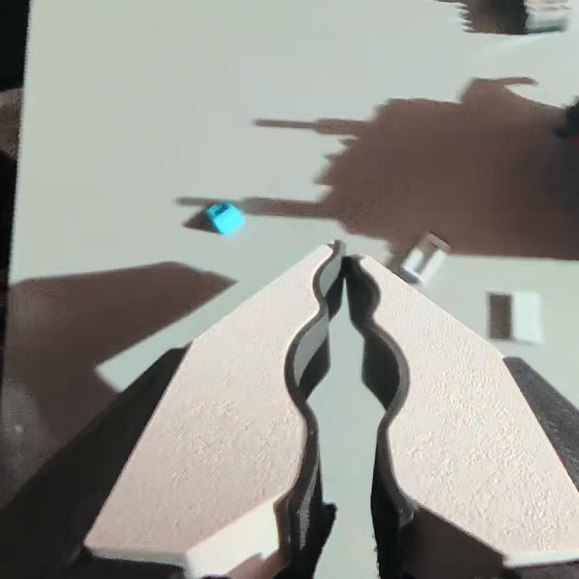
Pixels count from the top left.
Give the depth of the spot at (x=360, y=574) relative to the camera. (in centimetres) Tell me briefly.
Answer: It's 14.3cm away.
Who's closer to the camera, the spot at (x=493, y=410) or the spot at (x=46, y=17)? Tell me briefly.
Answer: The nearer one is the spot at (x=493, y=410).
Camera-wise, the spot at (x=496, y=561) or the spot at (x=552, y=291), which is closer? Tell me briefly.
Answer: It's the spot at (x=496, y=561).
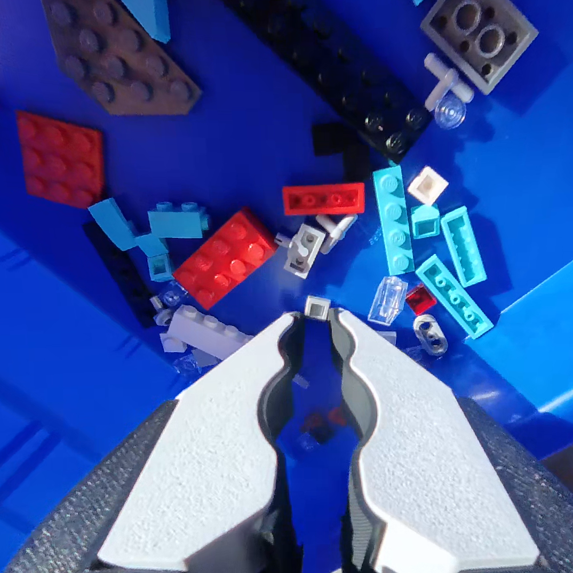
Give the depth of the spot at (x=410, y=417) relative to the camera. (in centimetres) Tell me briefly.
Answer: It's 8.5cm away.
Who's closer to the camera, the spot at (x=453, y=363) or the spot at (x=198, y=473)? Tell me briefly.
Answer: The nearer one is the spot at (x=198, y=473).
Camera-wise, the spot at (x=478, y=395) or the spot at (x=114, y=295), which is closer? Tell me briefly.
Answer: It's the spot at (x=478, y=395).
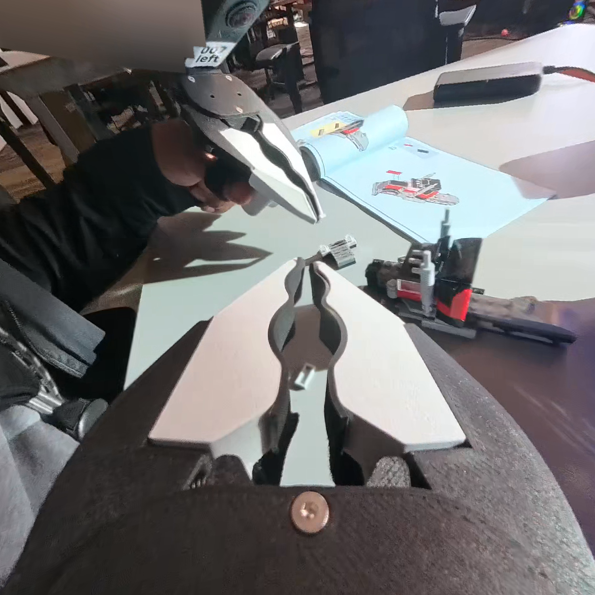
Give the depth of the spot at (x=434, y=571) relative to the camera. (in centimetres) Tell me briefly.
Answer: It's 4.5cm away.
Who's closer to the camera, the spot at (x=432, y=454) or the spot at (x=580, y=208)? Tell me briefly.
Answer: The nearer one is the spot at (x=432, y=454).
Camera-wise, the spot at (x=335, y=330) or the spot at (x=370, y=463), which is closer? Tell me briefly.
Answer: It's the spot at (x=370, y=463).
